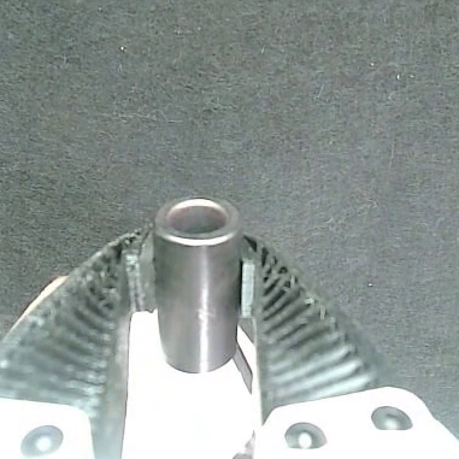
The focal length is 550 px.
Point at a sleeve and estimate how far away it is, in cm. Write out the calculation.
Pixel: (199, 292)
Endpoints: (199, 199), (199, 372)
Span in pixels = 372 - 199 = 173 px
Real span ~ 4.1 cm
Depth = focal length * real span / span in pixels = 550 * 4.1 / 173 = 13.0 cm
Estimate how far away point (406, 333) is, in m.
0.257
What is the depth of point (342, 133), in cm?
22.5
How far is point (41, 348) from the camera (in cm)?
9.1
